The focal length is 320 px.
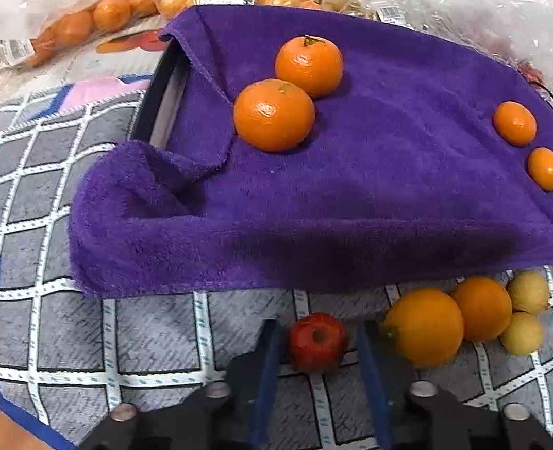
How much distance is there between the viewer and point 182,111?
0.170 m

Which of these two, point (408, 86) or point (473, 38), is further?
point (473, 38)

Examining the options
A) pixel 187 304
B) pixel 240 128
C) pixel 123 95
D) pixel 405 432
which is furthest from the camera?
pixel 123 95

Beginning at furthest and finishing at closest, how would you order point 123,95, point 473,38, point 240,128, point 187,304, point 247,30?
1. point 473,38
2. point 247,30
3. point 123,95
4. point 240,128
5. point 187,304

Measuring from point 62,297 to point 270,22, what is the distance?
8.86 inches

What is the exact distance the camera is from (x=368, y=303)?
13.1cm

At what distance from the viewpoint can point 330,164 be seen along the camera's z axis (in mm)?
165

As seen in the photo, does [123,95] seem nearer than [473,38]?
Yes

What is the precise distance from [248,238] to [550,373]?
183 mm

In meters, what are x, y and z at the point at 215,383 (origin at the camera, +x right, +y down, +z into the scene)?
(-0.018, 0.043, 0.078)

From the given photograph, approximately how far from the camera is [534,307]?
0.394 ft

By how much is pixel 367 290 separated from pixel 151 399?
0.336 ft

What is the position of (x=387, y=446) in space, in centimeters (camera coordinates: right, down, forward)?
(2.5, 5.3, 5.9)

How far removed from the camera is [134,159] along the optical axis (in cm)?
11.4

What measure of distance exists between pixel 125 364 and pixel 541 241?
0.209 m

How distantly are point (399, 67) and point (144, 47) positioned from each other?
21.8cm

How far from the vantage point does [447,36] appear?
25.7cm

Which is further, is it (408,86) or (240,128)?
(408,86)

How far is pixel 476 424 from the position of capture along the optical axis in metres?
0.055

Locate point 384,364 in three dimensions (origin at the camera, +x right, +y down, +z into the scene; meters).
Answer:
(0.031, 0.041, 0.084)

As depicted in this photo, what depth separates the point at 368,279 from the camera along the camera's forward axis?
128mm

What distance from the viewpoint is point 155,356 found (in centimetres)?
11.1

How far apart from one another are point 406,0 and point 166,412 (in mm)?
343
